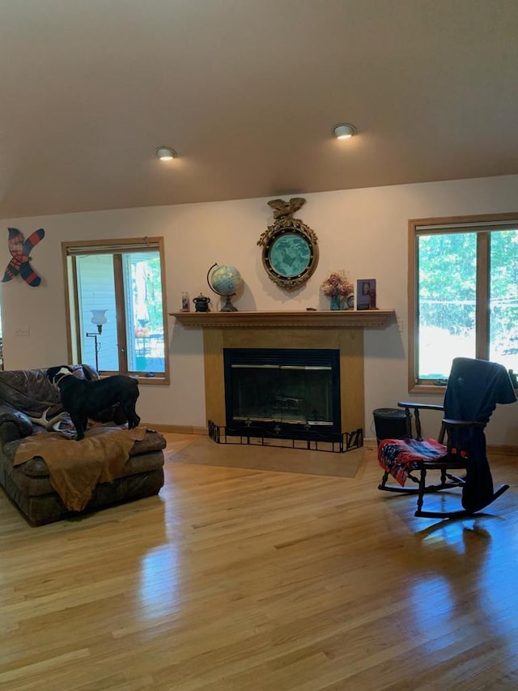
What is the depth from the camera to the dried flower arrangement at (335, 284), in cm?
460.2
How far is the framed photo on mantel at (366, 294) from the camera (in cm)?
458.2
